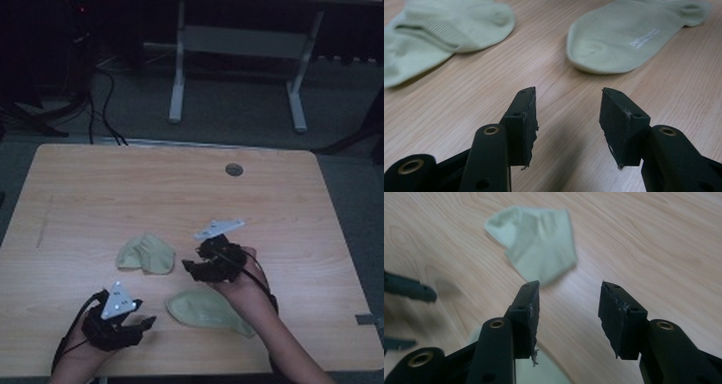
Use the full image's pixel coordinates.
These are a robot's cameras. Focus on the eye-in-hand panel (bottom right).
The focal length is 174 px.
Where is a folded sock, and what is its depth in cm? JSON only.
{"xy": [538, 243], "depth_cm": 20.2}
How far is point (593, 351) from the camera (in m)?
0.163
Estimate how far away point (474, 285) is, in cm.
19.8
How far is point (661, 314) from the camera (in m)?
0.174
